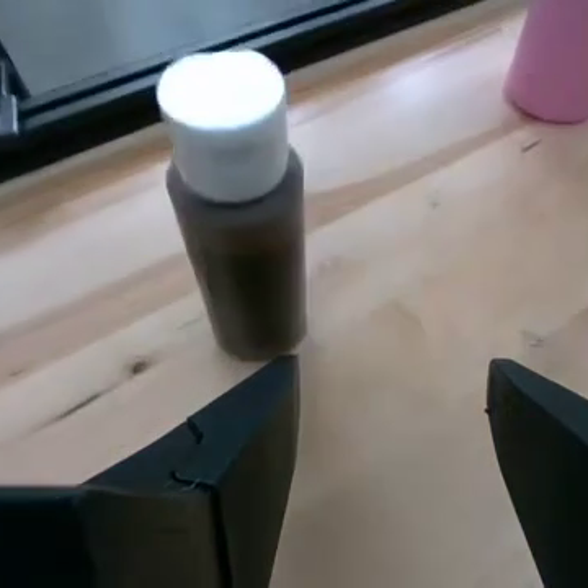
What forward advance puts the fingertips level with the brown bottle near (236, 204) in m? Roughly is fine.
0.03
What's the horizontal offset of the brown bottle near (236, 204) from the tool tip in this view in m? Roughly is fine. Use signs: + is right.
-0.04
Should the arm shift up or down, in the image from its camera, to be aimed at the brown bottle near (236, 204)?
up
